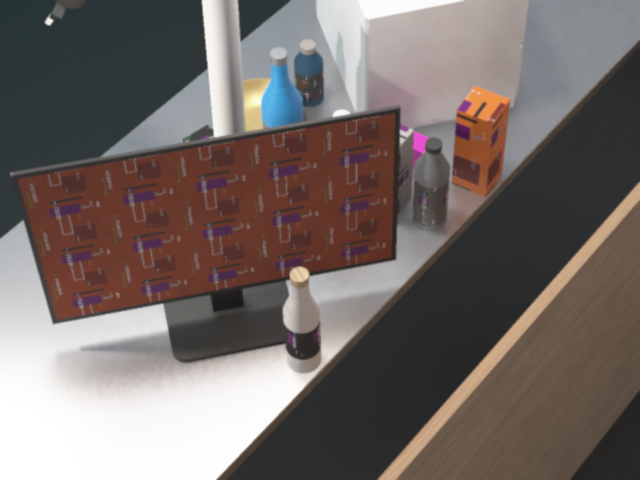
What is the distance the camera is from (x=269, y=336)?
241.1 centimetres

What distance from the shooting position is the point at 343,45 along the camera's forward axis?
2.747 meters

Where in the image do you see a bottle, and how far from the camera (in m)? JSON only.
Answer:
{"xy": [309, 74], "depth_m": 2.716}

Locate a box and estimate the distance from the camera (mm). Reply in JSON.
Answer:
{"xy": [480, 140], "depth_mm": 2517}

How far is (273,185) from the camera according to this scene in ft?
7.285

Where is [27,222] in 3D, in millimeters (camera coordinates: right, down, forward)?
(-451, -27, 2162)

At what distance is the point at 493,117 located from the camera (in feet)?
8.130

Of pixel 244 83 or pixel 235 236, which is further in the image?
pixel 244 83

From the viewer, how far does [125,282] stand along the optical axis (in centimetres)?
232.0

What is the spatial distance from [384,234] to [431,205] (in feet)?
0.569

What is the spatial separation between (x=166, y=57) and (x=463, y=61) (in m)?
1.366

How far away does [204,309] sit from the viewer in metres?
2.452

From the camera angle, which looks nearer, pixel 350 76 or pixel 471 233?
pixel 350 76

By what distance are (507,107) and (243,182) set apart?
0.571 metres

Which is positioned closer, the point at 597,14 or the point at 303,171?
the point at 303,171

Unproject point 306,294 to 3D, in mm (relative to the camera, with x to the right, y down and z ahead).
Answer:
(-22, 87, 2236)

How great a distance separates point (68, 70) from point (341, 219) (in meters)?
1.683

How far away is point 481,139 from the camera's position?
2.513m

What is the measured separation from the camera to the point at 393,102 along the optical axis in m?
2.671
